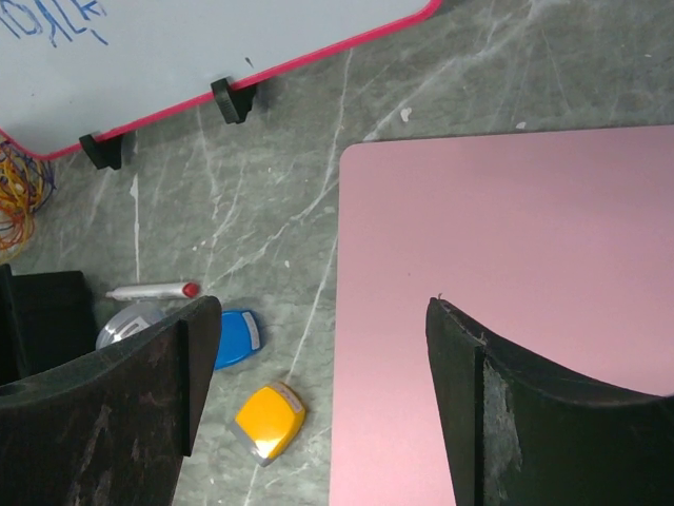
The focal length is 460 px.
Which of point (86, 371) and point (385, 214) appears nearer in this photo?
point (86, 371)

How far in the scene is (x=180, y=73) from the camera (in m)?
0.336

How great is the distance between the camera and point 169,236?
0.408m

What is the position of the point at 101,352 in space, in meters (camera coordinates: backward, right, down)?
(-0.097, -0.050, 0.021)

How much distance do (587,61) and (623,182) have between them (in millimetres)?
76

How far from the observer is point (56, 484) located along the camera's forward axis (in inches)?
2.53

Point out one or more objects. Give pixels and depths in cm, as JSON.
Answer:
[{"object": "whiteboard", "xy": [147, 42], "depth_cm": 32.1}, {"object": "pink clipboard", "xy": [529, 294], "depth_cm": 28.1}]

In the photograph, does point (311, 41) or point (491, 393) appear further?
point (311, 41)

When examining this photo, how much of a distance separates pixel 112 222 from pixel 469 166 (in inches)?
13.19

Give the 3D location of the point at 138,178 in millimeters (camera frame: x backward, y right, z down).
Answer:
(-424, -184, -69)

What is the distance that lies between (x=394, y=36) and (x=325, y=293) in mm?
190

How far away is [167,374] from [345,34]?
0.833ft

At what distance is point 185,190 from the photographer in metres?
0.400

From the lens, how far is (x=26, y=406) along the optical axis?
6.1 cm

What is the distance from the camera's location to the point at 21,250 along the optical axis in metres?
0.499

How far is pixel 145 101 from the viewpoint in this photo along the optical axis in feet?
1.189

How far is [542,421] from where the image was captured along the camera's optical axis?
0.208 ft

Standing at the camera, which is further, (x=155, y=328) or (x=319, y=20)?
(x=319, y=20)
